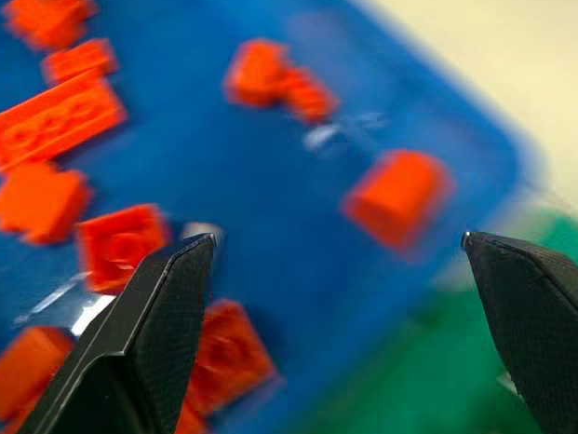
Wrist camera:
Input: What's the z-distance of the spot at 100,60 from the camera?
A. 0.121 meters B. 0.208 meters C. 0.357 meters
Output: B
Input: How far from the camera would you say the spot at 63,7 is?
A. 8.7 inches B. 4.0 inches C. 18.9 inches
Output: A
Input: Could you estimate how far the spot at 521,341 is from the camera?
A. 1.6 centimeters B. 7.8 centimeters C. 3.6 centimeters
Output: B
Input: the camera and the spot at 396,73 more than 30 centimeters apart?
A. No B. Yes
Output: A
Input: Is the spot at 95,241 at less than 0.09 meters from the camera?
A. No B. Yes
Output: A
